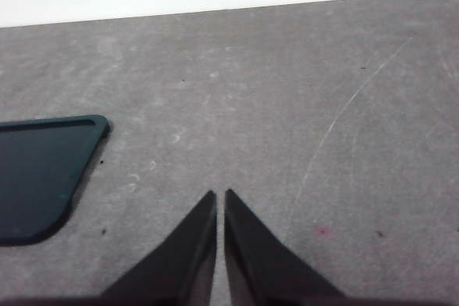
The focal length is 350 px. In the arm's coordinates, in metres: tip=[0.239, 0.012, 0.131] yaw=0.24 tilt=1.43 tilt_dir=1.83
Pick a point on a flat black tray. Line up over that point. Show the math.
Flat black tray: at (17, 177)
Where the gripper would land: below the image
Gap right in the image ≈ -0.198 m
Gap up in the image ≈ 0.160 m
Image right, in the arm's axes = (cos(yaw), sin(yaw)) = (cos(0.24), sin(0.24)) = (0.971, 0.238)
Image up, in the arm's axes = (-sin(yaw), cos(yaw)) = (-0.238, 0.971)
Move = gap right · image right + gap up · image up = -0.198 · (0.971, 0.238) + 0.160 · (-0.238, 0.971) = (-0.230, 0.108) m
Goal = tip + move = (0.239, 0.012) + (-0.230, 0.108) = (0.009, 0.120) m
Distance to move = √((-0.230)² + 0.108²) = 0.254 m
Lined up to begin with (within 0.02 m)? 0.254 ≥ 0.02, so no
